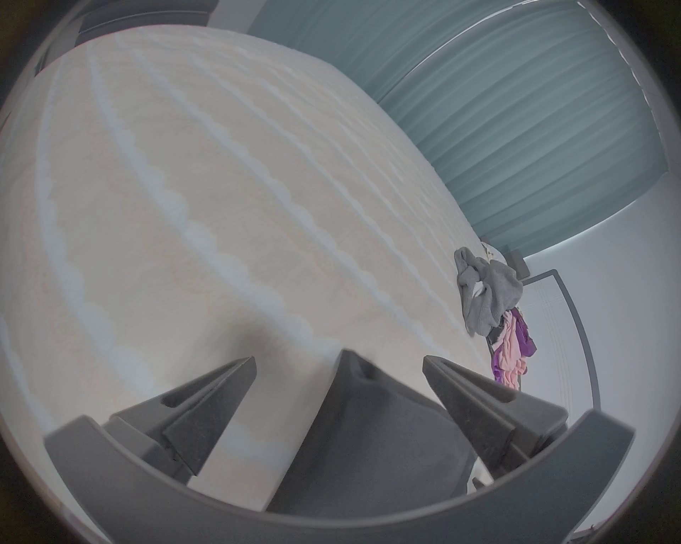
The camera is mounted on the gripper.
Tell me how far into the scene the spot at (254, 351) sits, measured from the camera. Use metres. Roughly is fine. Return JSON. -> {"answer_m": 0.09}
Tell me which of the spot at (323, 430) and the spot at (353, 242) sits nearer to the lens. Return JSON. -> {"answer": "spot at (323, 430)"}
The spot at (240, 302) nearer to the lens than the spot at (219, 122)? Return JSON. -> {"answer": true}
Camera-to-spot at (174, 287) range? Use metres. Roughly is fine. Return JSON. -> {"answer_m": 0.08}
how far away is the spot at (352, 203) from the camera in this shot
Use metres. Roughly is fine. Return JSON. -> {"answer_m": 0.20}
